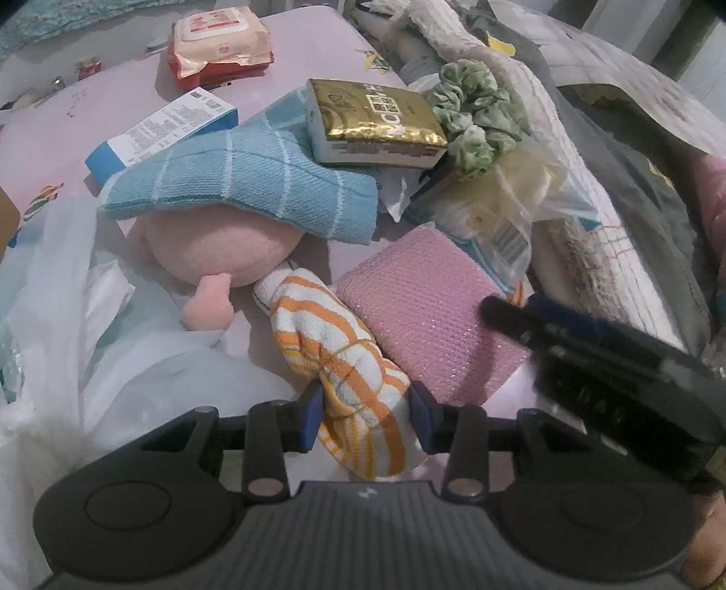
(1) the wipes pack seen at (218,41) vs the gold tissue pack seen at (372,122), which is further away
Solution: the wipes pack
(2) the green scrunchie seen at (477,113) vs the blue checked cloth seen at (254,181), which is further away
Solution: the green scrunchie
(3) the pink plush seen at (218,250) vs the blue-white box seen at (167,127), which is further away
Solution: the blue-white box
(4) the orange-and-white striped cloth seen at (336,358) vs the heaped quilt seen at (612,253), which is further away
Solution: the heaped quilt
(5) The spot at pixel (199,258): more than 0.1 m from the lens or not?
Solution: yep
